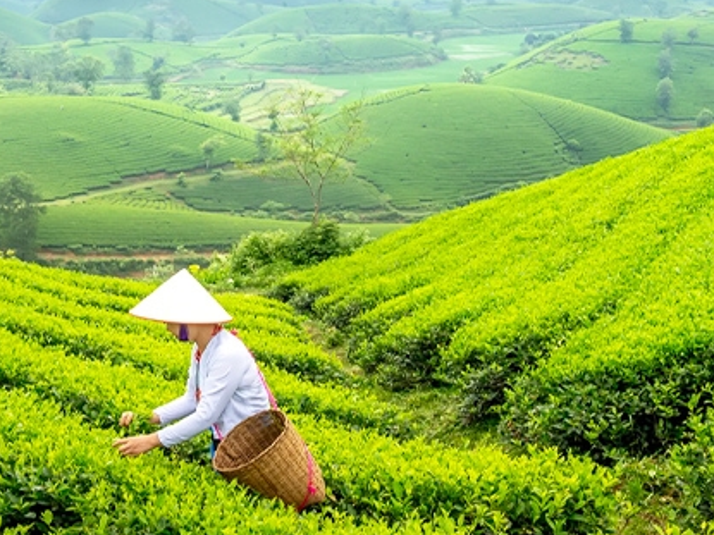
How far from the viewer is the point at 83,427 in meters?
8.91

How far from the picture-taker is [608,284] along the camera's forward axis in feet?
47.1

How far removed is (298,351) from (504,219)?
389 inches

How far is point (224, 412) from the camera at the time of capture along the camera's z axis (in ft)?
25.0

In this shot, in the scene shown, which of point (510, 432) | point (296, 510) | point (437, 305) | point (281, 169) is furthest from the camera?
point (281, 169)

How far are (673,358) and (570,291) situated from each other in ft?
12.2

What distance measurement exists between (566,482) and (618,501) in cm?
96

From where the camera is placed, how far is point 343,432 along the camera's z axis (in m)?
10.3

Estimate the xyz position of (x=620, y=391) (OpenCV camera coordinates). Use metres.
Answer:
(3.27, 1.55, 10.92)

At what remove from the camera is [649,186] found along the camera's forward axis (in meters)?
19.9

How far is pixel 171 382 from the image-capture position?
11.3 m

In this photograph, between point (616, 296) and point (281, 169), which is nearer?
point (616, 296)

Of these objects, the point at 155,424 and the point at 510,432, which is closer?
the point at 155,424

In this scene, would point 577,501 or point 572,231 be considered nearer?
point 577,501

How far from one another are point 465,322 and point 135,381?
605 centimetres

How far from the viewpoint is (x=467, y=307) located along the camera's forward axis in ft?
50.9

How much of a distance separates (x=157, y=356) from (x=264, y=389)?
6102mm

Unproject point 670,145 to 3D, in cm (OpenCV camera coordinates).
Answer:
(840, -329, 2368)

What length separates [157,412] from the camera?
306 inches

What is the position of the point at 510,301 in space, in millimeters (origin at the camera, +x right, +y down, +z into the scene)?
(2660, 605, 15229)

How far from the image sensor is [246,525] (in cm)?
671

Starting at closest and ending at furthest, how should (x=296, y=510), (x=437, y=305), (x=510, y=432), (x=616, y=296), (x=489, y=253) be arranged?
(x=296, y=510)
(x=510, y=432)
(x=616, y=296)
(x=437, y=305)
(x=489, y=253)

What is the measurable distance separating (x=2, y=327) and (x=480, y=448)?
831cm
